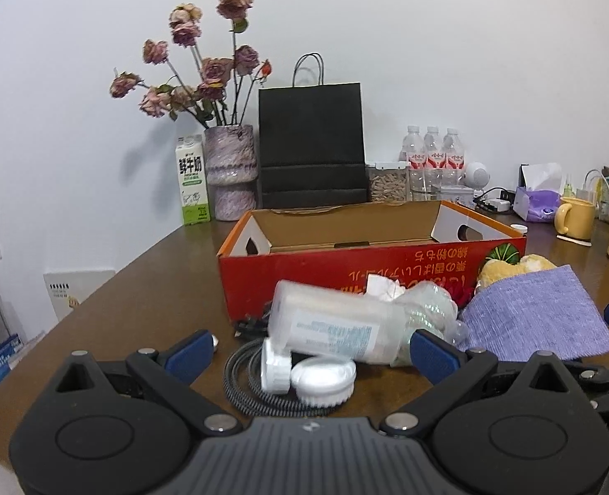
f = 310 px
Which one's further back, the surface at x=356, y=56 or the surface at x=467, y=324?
surface at x=356, y=56
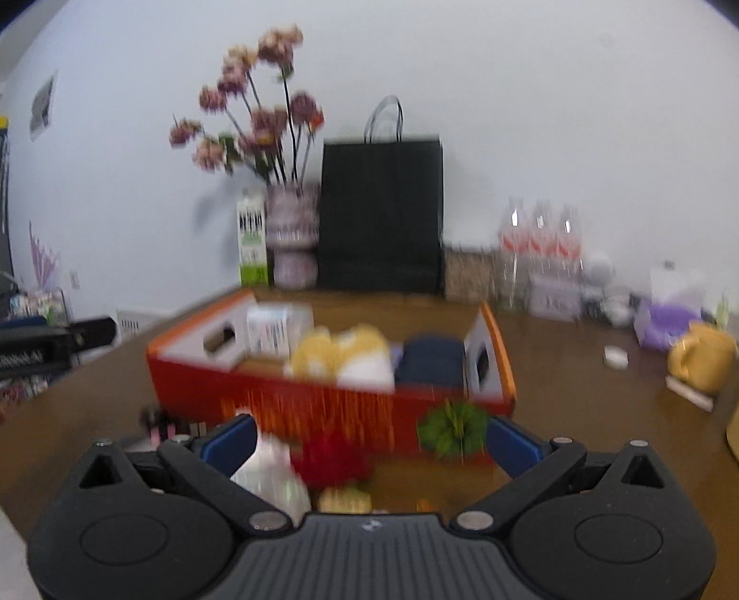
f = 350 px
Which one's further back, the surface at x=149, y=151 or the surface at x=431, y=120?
surface at x=149, y=151
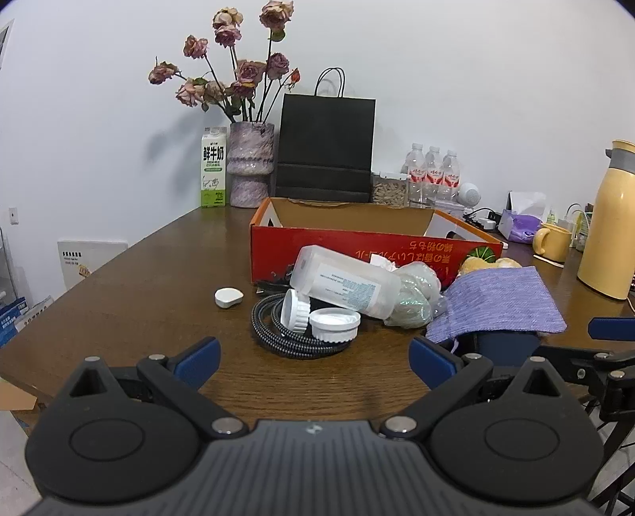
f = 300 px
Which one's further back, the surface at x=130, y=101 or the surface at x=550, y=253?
surface at x=130, y=101
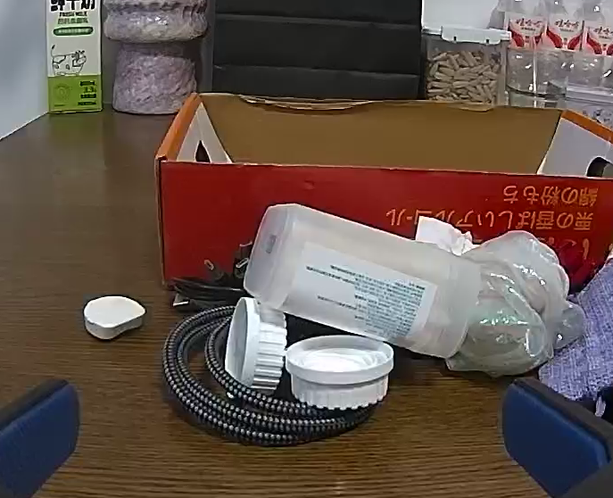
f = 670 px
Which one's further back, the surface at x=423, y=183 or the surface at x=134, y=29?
surface at x=134, y=29
